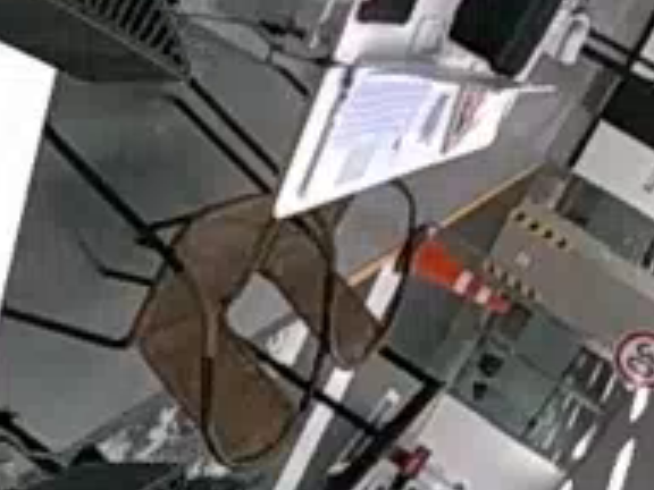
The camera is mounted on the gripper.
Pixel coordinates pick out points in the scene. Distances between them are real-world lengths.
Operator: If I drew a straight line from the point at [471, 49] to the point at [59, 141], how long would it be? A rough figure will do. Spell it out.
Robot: Eighty-seven centimetres.
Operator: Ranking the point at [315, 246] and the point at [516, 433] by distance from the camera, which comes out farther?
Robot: The point at [516, 433].
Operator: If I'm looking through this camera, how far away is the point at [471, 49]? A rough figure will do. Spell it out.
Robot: One hundred thirty-nine centimetres.
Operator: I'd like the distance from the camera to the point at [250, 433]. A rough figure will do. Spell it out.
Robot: One hundred eighty-two centimetres.
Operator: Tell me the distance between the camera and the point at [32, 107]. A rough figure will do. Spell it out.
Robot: Sixty centimetres.
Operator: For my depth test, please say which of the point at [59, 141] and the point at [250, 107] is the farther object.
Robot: The point at [250, 107].
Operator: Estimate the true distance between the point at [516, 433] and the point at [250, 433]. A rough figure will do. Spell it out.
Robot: Eight hundred seventy-two centimetres.
